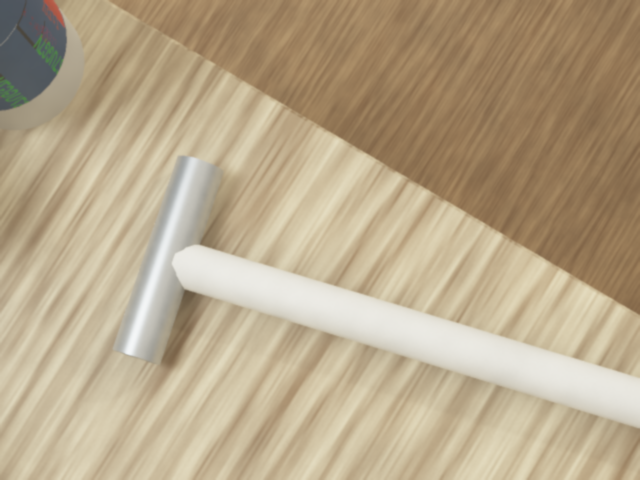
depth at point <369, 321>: 72.6 cm
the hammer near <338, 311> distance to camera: 72.8 cm
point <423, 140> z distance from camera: 154.8 cm
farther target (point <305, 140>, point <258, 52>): point <258, 52>
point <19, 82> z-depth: 71.6 cm
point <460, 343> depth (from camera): 72.0 cm
